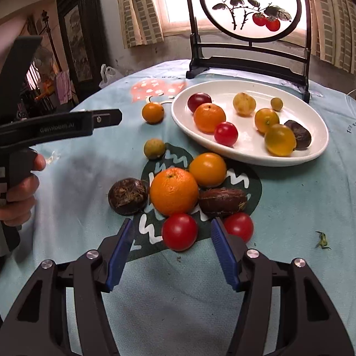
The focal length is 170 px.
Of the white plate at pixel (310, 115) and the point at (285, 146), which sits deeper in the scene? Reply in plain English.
Probably the white plate at pixel (310, 115).
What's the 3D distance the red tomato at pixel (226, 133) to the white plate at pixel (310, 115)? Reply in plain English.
~18.9 centimeters
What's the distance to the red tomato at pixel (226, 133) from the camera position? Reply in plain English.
Close to 18.5 centimeters.
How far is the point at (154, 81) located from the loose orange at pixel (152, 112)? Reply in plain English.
Around 22.5 centimeters, point to point.
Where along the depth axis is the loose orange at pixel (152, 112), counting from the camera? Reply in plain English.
26.4 centimeters.
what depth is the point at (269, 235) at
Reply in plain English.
Maybe 13.2 centimeters.
